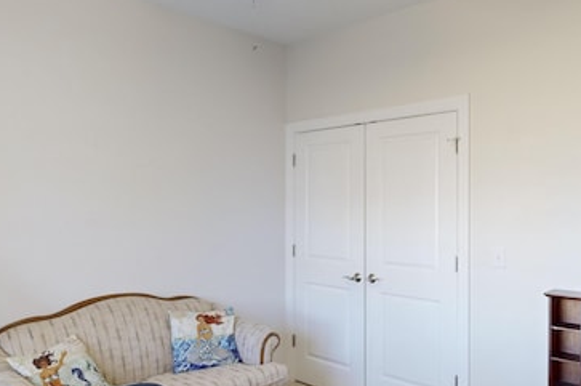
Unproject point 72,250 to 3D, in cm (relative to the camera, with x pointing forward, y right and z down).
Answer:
(323, -130, 35)

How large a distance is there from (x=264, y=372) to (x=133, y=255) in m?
1.15

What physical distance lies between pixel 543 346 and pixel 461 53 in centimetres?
185

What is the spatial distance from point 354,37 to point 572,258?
2.18 meters

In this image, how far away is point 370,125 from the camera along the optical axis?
151 inches

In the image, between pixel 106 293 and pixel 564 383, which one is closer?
pixel 564 383

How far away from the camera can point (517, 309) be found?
3036 mm

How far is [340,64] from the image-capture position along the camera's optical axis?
405 cm

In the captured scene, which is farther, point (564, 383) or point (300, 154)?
point (300, 154)

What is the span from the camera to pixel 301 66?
14.3 ft

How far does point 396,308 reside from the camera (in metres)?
3.70

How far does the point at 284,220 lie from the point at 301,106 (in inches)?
37.6

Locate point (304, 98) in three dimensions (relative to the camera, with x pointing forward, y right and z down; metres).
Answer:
(4.32, 0.13, -0.77)

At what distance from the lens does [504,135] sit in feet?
10.2

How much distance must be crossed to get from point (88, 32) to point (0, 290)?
1596 mm

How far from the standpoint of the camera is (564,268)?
2852mm

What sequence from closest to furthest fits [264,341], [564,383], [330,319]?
[564,383]
[264,341]
[330,319]

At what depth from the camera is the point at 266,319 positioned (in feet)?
14.1

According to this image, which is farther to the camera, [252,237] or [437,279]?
[252,237]

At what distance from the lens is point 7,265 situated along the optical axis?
117 inches

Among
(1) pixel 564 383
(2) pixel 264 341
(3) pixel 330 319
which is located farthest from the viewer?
(3) pixel 330 319

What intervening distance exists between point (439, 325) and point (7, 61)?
3054mm

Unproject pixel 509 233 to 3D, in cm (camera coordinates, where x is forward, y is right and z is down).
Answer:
(308, 131, 24)
